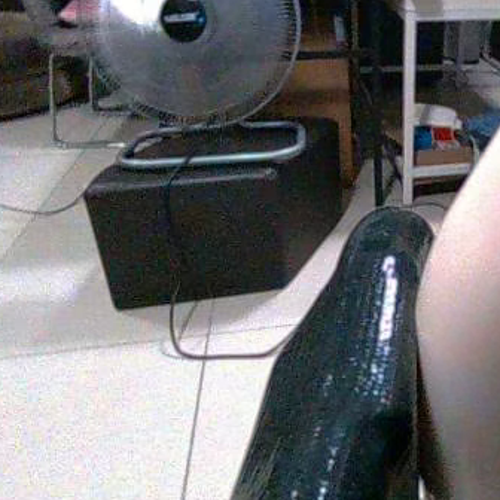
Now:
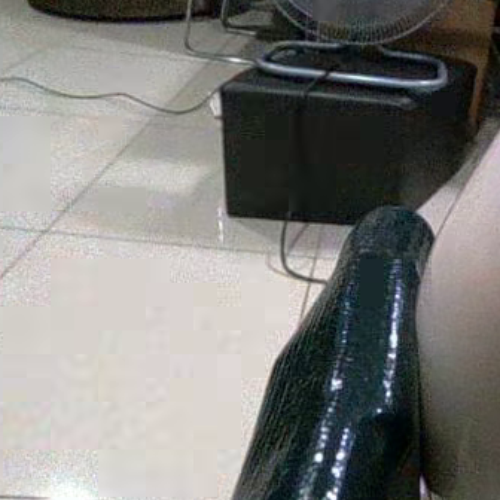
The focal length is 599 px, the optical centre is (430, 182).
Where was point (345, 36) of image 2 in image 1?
[202, 121]
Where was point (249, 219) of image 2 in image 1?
[136, 310]
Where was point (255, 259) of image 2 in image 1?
[147, 349]
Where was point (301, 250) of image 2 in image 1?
[193, 330]
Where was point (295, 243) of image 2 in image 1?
[186, 324]
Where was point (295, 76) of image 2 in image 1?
[157, 167]
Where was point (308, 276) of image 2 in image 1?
[203, 354]
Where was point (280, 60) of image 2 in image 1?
[142, 152]
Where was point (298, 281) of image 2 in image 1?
[193, 362]
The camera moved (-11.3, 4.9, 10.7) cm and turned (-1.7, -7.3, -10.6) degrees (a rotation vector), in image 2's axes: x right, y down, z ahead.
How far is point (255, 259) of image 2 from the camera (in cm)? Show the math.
Same point in image 1: (147, 349)
Lens distortion: small
Without the rotation = (147, 349) rotated by (1.7, 7.3, 10.6) degrees = (214, 277)
Shift in x = 214 - 255 = -41 px
Pixels from centre = 214 - 430 = -216 px
Depth = (focal length * move right - pixels from centre * move ahead) / shift = (599 * (-11.3) - (-216) * 10.7) / (-41) = (-6768.7 - (-2311.2)) / (-41) = -4457.5 / (-41) = 108.7 cm
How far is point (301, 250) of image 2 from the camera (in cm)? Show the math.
Same point in image 1: (193, 330)
Lens distortion: small
Without the rotation = (193, 330) rotated by (1.7, 7.3, 10.6) degrees = (258, 269)
Shift in x = 258 - 301 = -43 px
Pixels from centre = 258 - 430 = -172 px
Depth = (focal length * move right - pixels from centre * move ahead) / shift = (599 * (-11.3) - (-172) * 10.7) / (-43) = (-6768.7 - (-1840.4)) / (-43) = -4928.3 / (-43) = 114.6 cm
